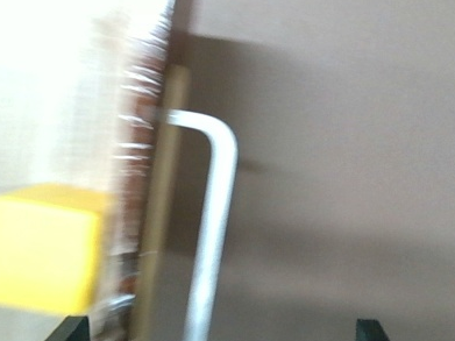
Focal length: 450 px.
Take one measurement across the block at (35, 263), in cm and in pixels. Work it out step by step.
Real span ≈ 6.5 cm
Opposite edges: (29, 310), (48, 183)
Span in pixels = sqrt((48 - 29)^2 + (310 - 183)^2) = 128 px
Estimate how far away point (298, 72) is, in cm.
35.2
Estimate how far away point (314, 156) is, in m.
0.356
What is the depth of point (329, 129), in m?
0.354
